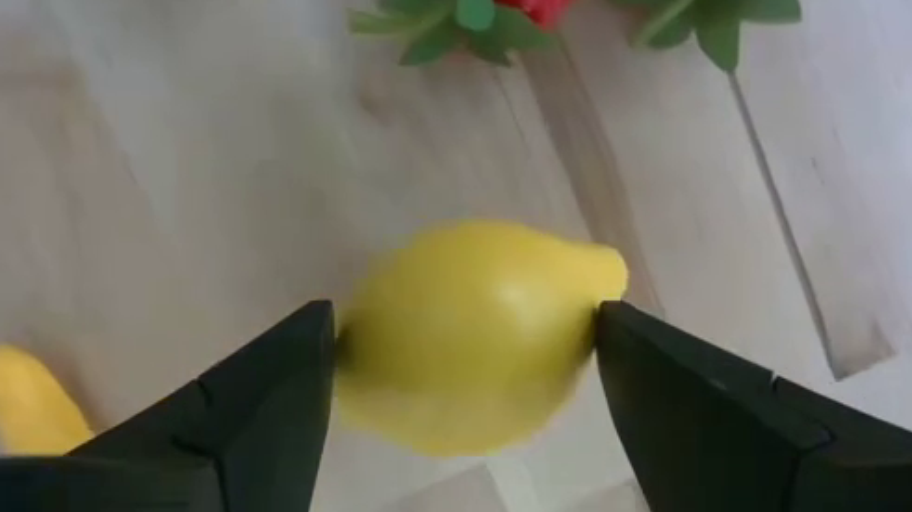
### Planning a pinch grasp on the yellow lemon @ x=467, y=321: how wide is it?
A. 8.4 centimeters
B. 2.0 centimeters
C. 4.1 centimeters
C.

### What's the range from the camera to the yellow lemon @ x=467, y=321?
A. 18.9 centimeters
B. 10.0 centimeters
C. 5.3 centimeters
B.

